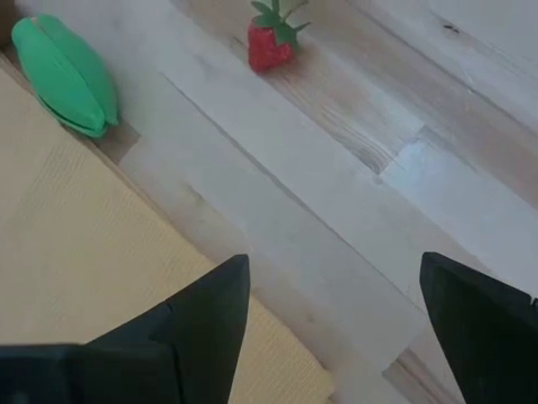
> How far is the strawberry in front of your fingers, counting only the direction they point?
~6.0 inches
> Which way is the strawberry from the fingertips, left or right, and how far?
left 1.1 inches
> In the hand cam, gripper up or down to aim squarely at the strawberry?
up
